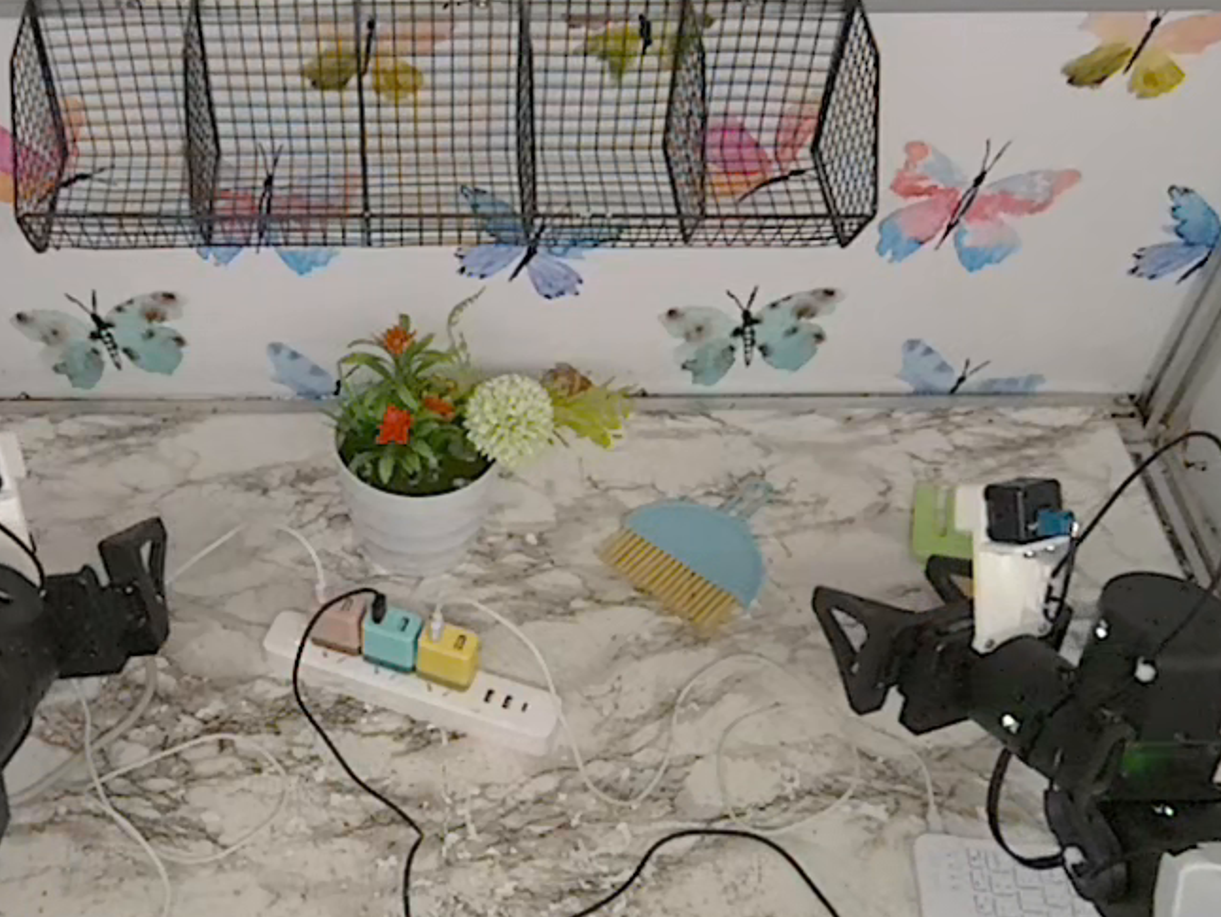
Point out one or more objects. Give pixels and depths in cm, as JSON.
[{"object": "yellow USB charger", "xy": [450, 657], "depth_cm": 99.3}, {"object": "teal USB charger", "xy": [392, 641], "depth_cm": 100.2}, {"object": "black charging cable", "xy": [832, 910], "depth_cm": 94.1}, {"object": "potted artificial plant", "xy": [420, 443], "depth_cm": 100.6}]
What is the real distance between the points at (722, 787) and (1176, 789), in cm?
35.2
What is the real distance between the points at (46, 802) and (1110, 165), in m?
0.92
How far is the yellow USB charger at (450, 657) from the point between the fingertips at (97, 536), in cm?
27.1
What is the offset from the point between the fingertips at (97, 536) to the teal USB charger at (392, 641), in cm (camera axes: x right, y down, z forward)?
17.3, 7.4, 15.2
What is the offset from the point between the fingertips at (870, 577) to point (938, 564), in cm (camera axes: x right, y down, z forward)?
4.4, -0.8, 0.8
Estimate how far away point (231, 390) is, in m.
1.28
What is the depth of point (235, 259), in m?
1.16
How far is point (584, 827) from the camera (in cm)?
98.3
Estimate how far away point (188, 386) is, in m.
1.26
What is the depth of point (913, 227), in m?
1.14
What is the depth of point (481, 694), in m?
1.02
